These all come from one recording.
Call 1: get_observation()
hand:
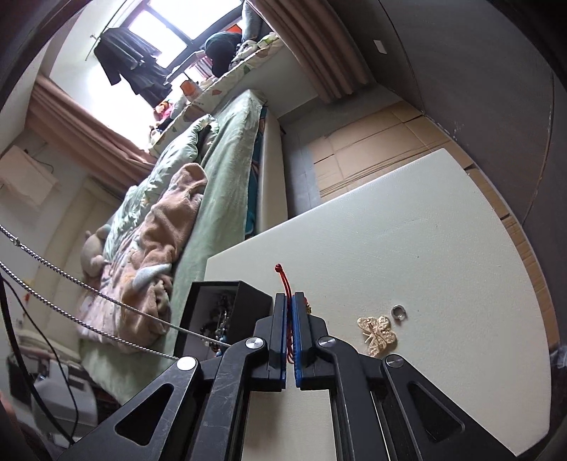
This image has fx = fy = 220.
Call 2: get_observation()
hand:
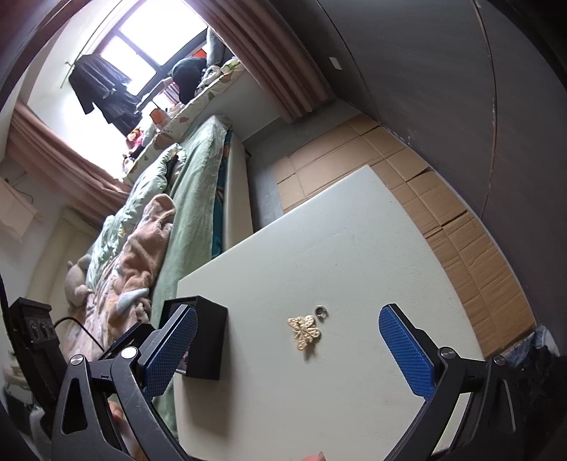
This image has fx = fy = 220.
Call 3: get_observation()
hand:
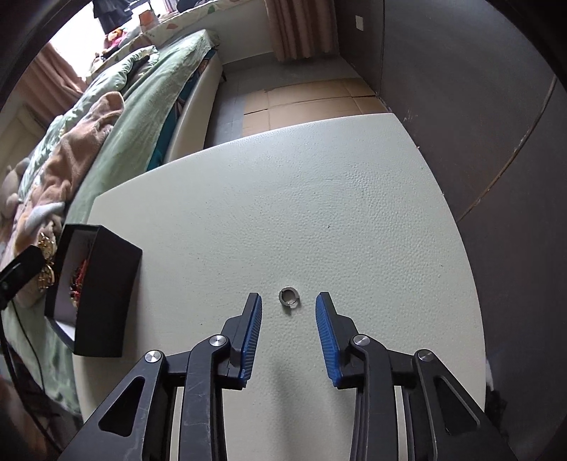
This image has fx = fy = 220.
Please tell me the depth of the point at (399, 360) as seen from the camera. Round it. roughly 3 inches
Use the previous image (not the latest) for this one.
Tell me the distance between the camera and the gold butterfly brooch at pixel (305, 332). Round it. roughly 9 inches
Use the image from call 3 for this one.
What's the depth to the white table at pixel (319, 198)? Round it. roughly 7 inches
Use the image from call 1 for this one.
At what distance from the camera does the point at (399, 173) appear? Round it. roughly 9 inches
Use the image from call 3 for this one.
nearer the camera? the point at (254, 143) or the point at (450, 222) the point at (450, 222)
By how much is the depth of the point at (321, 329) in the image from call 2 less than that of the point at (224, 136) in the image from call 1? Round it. 23 inches
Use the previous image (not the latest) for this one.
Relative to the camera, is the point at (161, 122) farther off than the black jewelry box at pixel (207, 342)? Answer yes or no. yes
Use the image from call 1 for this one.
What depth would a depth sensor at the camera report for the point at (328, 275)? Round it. roughly 9 inches
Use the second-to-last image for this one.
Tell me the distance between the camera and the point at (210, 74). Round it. roughly 49 inches
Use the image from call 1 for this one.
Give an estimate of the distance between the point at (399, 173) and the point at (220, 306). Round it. roughly 12 inches
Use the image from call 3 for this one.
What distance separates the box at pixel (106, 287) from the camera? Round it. roughly 5 inches
